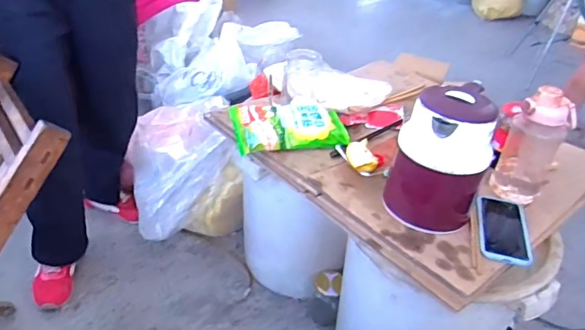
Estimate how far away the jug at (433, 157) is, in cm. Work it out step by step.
Endpoints: (471, 81), (431, 233)
Real size ~ 27.2 cm
Size in the image = sqrt((471 - 431)**2 + (233 - 81)**2) = 157 px
Focal length ~ 480 px
Distance = focal length * real size / size in the image = 480 * 27.2 / 157 = 83.2 cm
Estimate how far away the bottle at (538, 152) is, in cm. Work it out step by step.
Endpoints: (560, 89), (504, 199)
Real size ~ 22.7 cm
Size in the image = sqrt((560 - 504)**2 + (199 - 89)**2) = 123 px
Distance = focal length * real size / size in the image = 480 * 22.7 / 123 = 88.6 cm
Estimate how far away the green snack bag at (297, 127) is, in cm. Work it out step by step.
Endpoints: (233, 131), (342, 121)
Real size ~ 23.1 cm
Size in the image = sqrt((342 - 233)**2 + (131 - 121)**2) = 109 px
Distance = focal length * real size / size in the image = 480 * 23.1 / 109 = 101.7 cm
